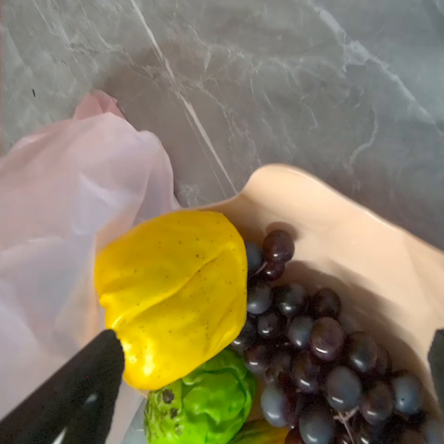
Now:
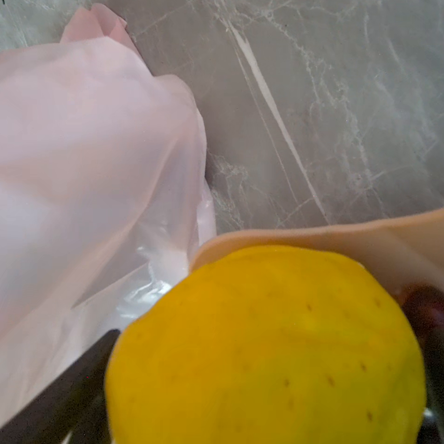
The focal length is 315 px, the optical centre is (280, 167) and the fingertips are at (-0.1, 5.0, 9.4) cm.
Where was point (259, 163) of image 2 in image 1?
[204, 181]
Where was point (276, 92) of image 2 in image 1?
[209, 132]
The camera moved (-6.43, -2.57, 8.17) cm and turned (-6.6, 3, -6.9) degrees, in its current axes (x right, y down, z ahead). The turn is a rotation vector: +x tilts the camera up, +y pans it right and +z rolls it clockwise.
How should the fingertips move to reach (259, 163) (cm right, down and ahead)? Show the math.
Same point in image 1: (204, 181)
Lens distortion: small
Corrected for the turn = (204, 181) rotated by (6.6, -3, 6.9) degrees = (187, 134)
Disparity in x = 187 - 259 = -72 px
Pixels from centre = 187 - 280 = -93 px
Depth = (focal length * move right - pixels from centre * move ahead) / disparity = (315 * (-6.43) - (-93) * 8.17) / (-72) = (-2025.45 - (-759.81)) / (-72) = -1265.64 / (-72) = 17.6 cm
Right of the camera = (x - centre x) * depth / focal length = (259 - 280) * 17.6 / 315 = -1.2 cm
Down from the camera = (y - centre y) * depth / focal length = (163 - 167) * 17.6 / 315 = -0.2 cm
From the fingertips = (right, down, depth) - fingertips = (-1.2, -0.2, 17.6) - (-0.1, 5.0, 9.4) = (-1.1, -5.2, 8.2) cm
Between the fingers? no
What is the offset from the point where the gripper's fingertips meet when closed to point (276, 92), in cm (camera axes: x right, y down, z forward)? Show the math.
Same point in image 1: (209, 132)
Lens distortion: small
Corrected for the turn = (209, 132) rotated by (6.6, -3, 6.9) degrees = (197, 84)
Disparity in x = 197 - 276 = -79 px
Pixels from centre = 197 - 280 = -83 px
Depth = (focal length * move right - pixels from centre * move ahead) / disparity = (315 * (-6.43) - (-83) * 8.17) / (-79) = (-2025.45 - (-678.11)) / (-79) = -1347.34 / (-79) = 17.1 cm
Right of the camera ~ -0.2 cm
Down from the camera ~ -3.8 cm
From the fingertips = (right, down, depth) - fingertips = (-0.2, -3.8, 17.1) - (-0.1, 5.0, 9.4) = (-0.1, -8.8, 7.7) cm
Between the fingers? no
